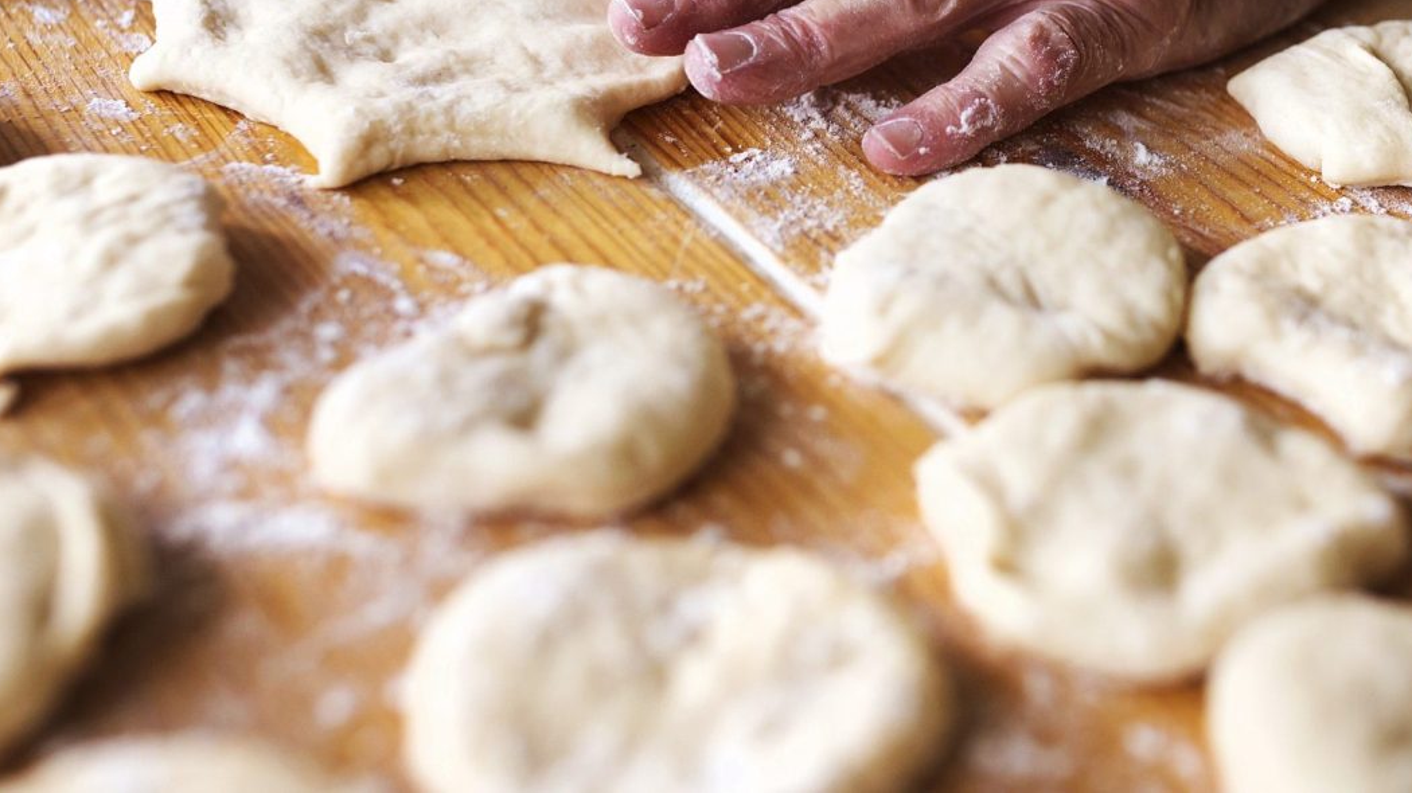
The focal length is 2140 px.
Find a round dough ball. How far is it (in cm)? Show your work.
Position in the image: (1146, 524)
Edges: (925, 520), (1404, 524)
Apparent size = sqrt((1404 - 925)**2 + (524 - 520)**2) = 479 px
Physical size ~ 8.8 cm
Distance = focal length * physical size / apparent size = 2140 * 8.8 / 479 = 39.3 cm
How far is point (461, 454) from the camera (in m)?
0.40
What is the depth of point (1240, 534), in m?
0.39
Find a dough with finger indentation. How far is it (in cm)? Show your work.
Position in the image: (533, 403)
Edges: (308, 442), (726, 366)
Apparent size = sqrt((726 - 308)**2 + (442 - 366)**2) = 425 px
Physical size ~ 8.1 cm
Distance = focal length * physical size / apparent size = 2140 * 8.1 / 425 = 40.8 cm
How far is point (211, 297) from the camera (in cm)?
43.4
